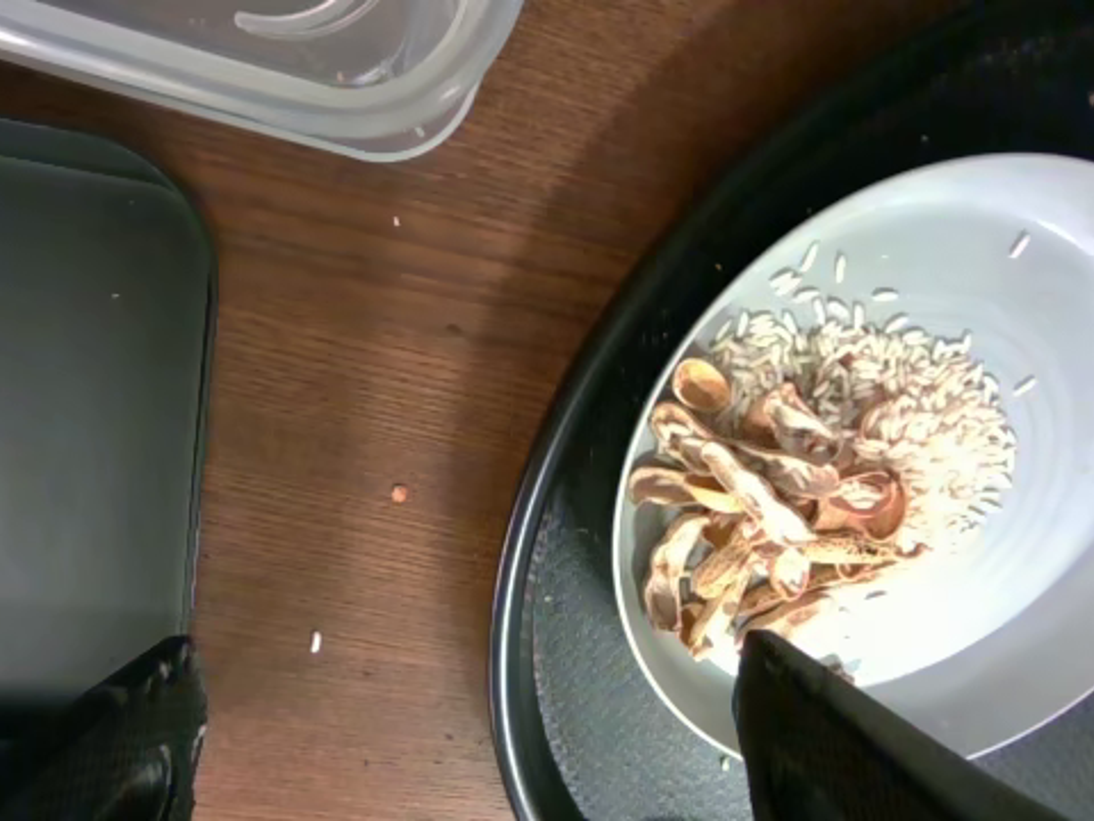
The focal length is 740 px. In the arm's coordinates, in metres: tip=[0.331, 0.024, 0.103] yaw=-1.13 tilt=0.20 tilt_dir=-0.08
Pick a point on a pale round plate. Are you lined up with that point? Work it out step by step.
Pale round plate: pixel (988, 641)
Where the gripper would land: (431, 422)
Offset right in the picture ≈ 0.183 m
Offset up in the picture ≈ -0.079 m
Picture right, in the arm's axes = (cos(yaw), sin(yaw)) = (cos(-1.13), sin(-1.13)) = (0.427, -0.904)
Picture up, in the arm's axes = (-sin(yaw), cos(yaw)) = (0.904, 0.427)
Move = offset right * picture right + offset up * picture up = 0.183 * (0.427, -0.904) + (-0.079) * (0.904, 0.427) = (0.007, -0.199) m
Goal = tip + move = (0.331, 0.024) + (0.007, -0.199) = (0.338, -0.175) m
Distance to move = sqrt(0.007^2 + (-0.199)^2) = 0.199 m
Lined up (within 0.02 m)? 0.199 >= 0.02, so no
